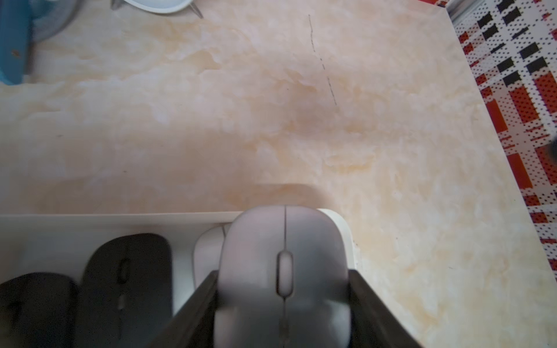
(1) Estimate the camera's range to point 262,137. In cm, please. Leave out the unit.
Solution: 22.5
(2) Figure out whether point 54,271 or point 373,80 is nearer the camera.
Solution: point 54,271
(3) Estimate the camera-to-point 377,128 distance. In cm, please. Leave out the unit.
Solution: 28.2
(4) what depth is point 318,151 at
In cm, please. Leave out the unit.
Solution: 24.3
